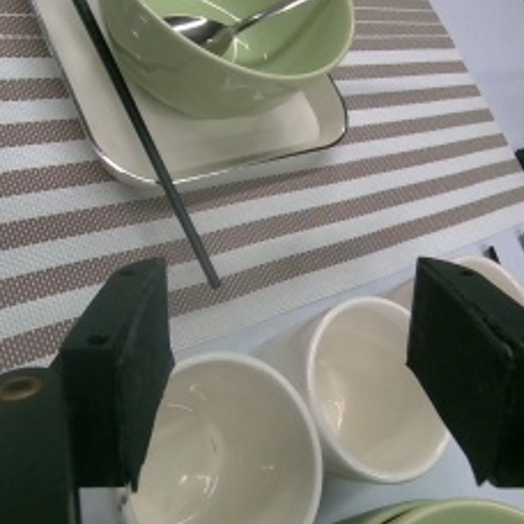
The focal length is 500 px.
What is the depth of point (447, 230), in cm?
31.9
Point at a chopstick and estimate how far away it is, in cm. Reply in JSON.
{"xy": [175, 198], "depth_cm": 21.1}
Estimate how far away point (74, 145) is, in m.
0.225
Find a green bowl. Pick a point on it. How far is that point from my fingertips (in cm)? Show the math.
Where the fingertips would meet: at (284, 297), depth ≈ 11.4 cm
Green bowl: at (219, 86), depth ≈ 20.3 cm
Ahead = object depth - fingertip depth = 20.3 - 11.4 = 8.9 cm
Right of the fingertips ≈ -1.9 cm
Down from the fingertips ≈ -8.0 cm
Straight-line distance = √(ahead² + right² + down²) = √(8.9² + (-1.9)² + (-8.0)²) = 12.1 cm
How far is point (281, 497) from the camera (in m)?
0.155
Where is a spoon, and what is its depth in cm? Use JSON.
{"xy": [205, 31], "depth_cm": 24.0}
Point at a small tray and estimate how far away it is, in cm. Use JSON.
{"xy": [210, 148], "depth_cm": 25.3}
